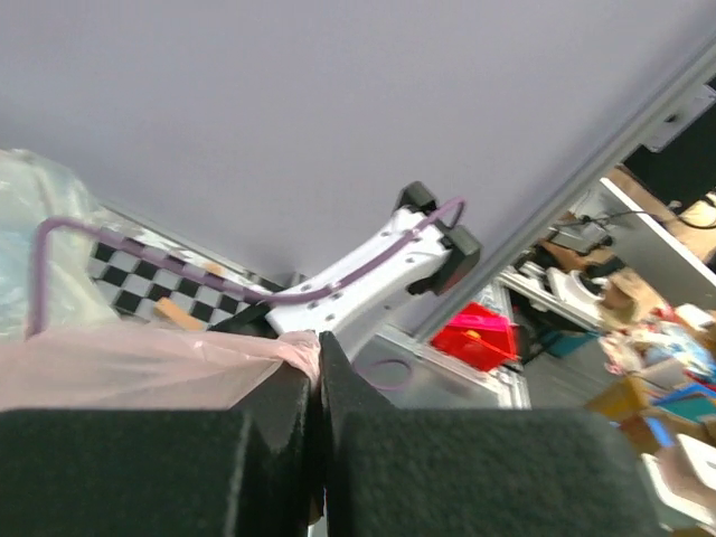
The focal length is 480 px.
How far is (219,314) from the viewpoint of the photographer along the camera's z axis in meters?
0.77

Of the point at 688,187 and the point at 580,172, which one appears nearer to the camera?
the point at 580,172

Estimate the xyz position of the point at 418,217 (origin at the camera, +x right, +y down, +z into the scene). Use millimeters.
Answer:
(57, -48, 463)

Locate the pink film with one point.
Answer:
[72,369]

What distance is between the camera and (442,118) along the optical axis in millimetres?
765

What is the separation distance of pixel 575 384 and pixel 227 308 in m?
2.60

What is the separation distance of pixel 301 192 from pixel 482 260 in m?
0.36

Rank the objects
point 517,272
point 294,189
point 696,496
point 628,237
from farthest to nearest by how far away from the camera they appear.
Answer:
point 696,496 → point 517,272 → point 628,237 → point 294,189

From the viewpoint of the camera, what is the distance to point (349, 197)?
2.838 ft

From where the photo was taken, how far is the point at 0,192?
0.54 m

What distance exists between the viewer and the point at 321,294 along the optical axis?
1.372 ft

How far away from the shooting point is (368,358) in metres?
0.93

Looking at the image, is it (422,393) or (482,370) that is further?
(482,370)

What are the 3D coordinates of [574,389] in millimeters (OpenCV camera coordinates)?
(1220, 688, 2790)

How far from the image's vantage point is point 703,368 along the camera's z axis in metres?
3.15

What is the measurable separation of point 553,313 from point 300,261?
92.2 centimetres

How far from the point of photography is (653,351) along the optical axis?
3221 millimetres

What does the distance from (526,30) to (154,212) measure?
2.327 ft
